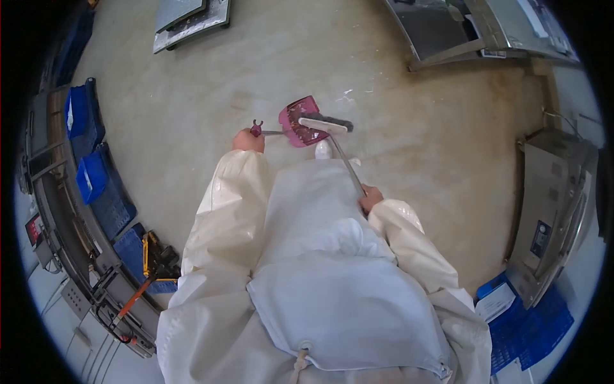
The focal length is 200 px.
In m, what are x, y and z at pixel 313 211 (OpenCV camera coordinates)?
(0.002, 0.039, 0.432)

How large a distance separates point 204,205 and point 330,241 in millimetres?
253

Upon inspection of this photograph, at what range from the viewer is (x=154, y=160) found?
1.187m

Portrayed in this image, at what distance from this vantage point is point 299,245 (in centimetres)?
34.4

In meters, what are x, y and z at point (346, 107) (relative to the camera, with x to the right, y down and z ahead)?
(0.203, -0.518, 1.080)

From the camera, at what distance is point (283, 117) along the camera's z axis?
40.44 inches

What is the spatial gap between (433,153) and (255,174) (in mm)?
1212

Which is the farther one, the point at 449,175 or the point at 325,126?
the point at 449,175

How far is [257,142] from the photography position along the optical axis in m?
0.442

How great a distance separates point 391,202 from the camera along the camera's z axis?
440 millimetres

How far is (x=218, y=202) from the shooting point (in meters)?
0.339

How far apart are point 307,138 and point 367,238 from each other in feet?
2.921

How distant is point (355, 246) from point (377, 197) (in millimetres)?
219

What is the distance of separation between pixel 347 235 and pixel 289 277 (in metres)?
0.160

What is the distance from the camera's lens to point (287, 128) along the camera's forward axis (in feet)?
3.457

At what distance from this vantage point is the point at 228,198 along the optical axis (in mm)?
335

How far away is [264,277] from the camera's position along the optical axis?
245mm

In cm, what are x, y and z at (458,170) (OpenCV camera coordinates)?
(105.2, -16.8, 112.8)

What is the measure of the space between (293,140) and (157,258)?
6.081 feet
